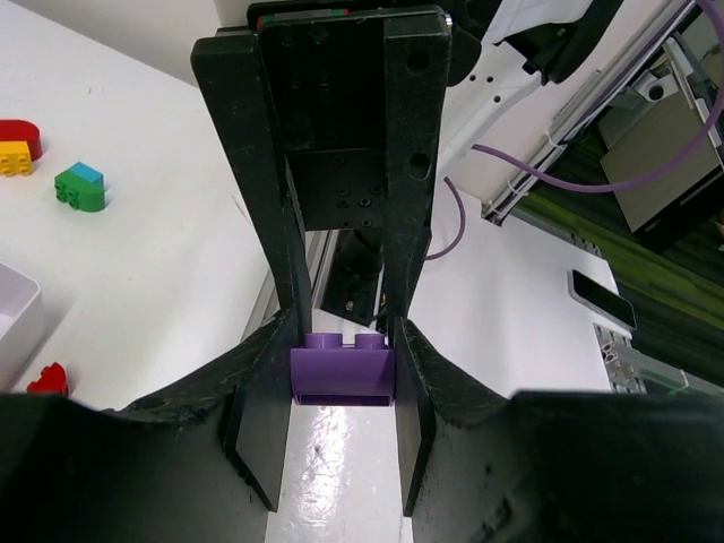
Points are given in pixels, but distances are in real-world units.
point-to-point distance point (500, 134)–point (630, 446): 32.3 inches
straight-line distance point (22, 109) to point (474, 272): 26.9 inches
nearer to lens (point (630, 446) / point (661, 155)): point (630, 446)
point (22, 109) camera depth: 22.2 inches
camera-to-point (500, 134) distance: 30.6 inches
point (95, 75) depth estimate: 26.0 inches
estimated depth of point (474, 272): 29.4 inches
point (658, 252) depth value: 124.2 inches
